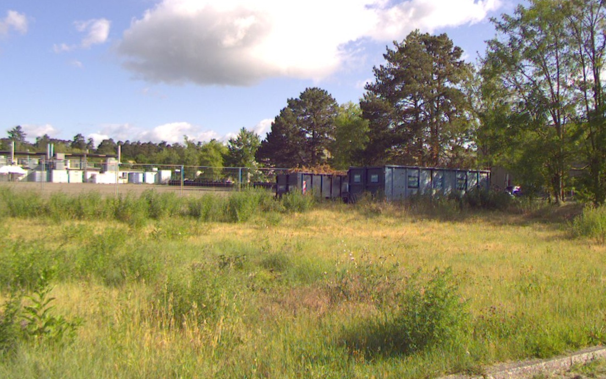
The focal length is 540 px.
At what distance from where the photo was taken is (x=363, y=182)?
2299 centimetres

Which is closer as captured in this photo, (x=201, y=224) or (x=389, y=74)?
(x=201, y=224)

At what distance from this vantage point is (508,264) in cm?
922

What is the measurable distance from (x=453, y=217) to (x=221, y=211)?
7.36 meters

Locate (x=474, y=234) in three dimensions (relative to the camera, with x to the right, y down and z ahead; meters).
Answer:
(4.28, 1.07, 13.51)

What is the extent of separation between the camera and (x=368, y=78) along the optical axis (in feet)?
208

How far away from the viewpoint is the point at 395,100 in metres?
61.7

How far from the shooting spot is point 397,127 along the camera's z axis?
56986 mm

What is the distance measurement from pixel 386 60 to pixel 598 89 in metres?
43.0

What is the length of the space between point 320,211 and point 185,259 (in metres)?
9.06

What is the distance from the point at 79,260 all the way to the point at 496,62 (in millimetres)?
20138

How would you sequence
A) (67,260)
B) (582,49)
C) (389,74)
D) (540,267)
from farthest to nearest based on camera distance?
(389,74) → (582,49) → (540,267) → (67,260)

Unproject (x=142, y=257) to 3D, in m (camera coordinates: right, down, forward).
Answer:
(-2.15, 0.87, 7.28)

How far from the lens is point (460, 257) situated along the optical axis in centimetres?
974

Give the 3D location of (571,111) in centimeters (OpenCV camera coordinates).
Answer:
(1169, -325, 2332)

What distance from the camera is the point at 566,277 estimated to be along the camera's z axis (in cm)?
741

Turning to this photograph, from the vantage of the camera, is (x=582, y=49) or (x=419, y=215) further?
(x=582, y=49)

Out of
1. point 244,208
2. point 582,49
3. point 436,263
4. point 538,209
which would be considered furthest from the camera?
point 582,49

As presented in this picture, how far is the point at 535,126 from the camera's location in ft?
74.5

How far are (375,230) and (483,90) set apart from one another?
41.3ft

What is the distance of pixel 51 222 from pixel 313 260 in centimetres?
821

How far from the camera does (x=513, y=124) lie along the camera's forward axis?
22205mm

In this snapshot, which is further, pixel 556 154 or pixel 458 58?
pixel 458 58
